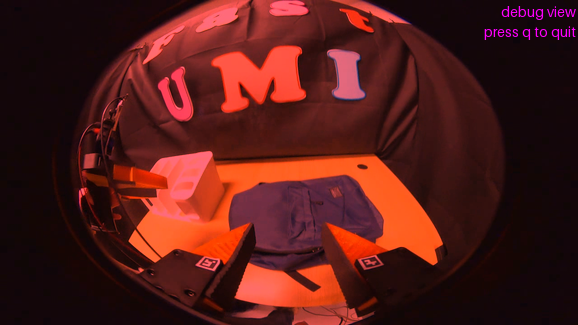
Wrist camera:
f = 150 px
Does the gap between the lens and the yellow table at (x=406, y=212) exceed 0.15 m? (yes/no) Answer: Yes.
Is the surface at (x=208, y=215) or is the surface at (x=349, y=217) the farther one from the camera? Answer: The surface at (x=208, y=215).
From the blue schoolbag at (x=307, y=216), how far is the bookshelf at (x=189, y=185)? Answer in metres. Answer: Around 0.359 m.
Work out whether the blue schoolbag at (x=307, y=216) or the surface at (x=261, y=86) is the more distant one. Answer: The surface at (x=261, y=86).
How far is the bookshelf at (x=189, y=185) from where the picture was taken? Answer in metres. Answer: Around 0.370 m.
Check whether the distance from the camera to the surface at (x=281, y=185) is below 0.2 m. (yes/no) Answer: No.
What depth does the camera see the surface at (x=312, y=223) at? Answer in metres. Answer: Around 0.308 m.
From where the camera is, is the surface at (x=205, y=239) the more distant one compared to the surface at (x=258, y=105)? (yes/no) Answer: No.
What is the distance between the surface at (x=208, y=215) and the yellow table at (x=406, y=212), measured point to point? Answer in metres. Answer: Around 0.662 m.
